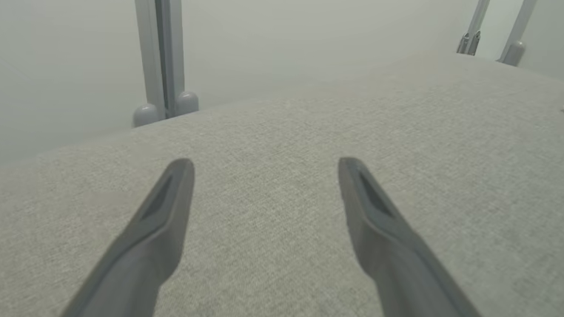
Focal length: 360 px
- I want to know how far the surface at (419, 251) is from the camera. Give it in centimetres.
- 7.3 cm
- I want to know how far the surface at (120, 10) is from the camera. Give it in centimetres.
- 47.0 cm
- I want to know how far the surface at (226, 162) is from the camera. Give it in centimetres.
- 24.3 cm
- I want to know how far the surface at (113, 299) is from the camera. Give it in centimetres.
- 6.4 cm
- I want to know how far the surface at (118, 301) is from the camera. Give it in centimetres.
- 6.4 cm
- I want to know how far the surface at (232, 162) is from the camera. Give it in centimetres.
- 24.3 cm
